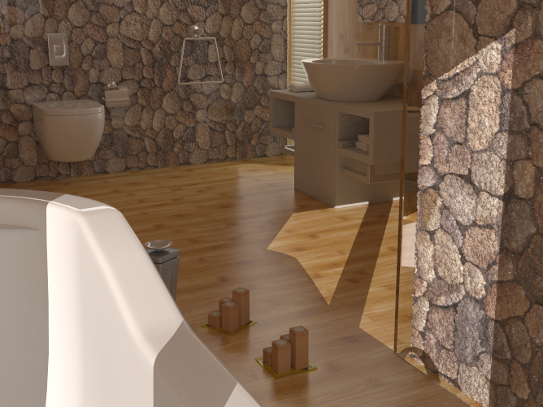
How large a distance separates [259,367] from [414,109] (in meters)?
0.90

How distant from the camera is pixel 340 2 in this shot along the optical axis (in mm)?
4565

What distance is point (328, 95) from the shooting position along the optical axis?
13.0 ft

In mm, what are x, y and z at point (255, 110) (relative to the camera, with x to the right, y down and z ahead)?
(-115, -672, 5202)

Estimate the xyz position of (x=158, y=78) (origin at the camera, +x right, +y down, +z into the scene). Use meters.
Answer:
(-0.76, -0.84, 4.82)

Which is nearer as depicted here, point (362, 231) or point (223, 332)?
point (223, 332)

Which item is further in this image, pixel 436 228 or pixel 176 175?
pixel 176 175

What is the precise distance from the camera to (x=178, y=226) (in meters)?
3.64

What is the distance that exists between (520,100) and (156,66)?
136 inches

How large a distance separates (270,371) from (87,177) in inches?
114

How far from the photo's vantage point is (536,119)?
5.43 ft

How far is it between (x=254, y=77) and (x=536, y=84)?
143 inches

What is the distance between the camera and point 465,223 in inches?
75.4

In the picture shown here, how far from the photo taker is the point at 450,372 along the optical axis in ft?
6.72

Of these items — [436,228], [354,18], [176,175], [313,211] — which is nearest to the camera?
[436,228]

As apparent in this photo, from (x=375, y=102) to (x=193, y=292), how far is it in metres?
1.65

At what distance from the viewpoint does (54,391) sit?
143 cm

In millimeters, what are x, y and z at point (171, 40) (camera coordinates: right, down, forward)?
(-674, -1097, 4795)

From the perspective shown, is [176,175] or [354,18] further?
[176,175]

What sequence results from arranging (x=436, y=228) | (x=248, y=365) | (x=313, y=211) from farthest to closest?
1. (x=313, y=211)
2. (x=248, y=365)
3. (x=436, y=228)

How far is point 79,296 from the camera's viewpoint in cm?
133

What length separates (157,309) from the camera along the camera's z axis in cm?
111

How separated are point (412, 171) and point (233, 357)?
796 mm
